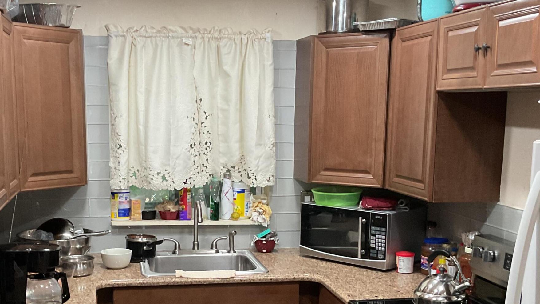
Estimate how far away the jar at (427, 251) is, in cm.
361.6
